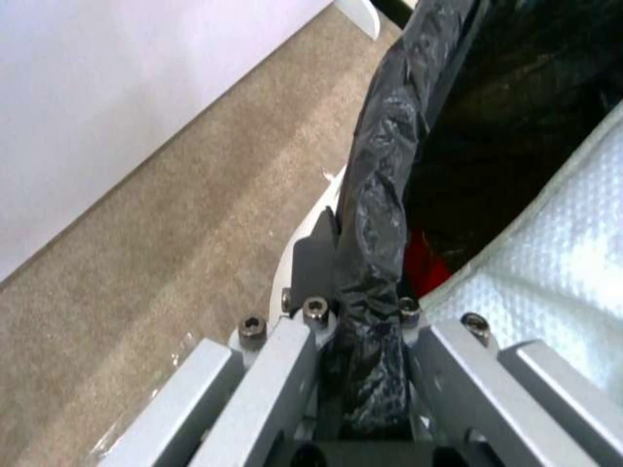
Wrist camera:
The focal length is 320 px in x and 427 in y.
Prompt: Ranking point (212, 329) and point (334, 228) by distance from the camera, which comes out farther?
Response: Point (212, 329)

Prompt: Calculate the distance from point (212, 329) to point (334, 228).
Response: 37.2 centimeters

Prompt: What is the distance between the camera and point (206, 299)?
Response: 45.9 centimeters

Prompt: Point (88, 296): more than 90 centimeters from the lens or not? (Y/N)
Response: N

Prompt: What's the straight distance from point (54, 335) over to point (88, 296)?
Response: 4.8 centimeters

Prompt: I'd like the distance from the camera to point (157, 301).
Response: 43.9 centimeters

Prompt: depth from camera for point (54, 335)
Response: 39.0 centimeters

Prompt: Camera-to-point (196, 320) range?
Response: 44.4 centimeters

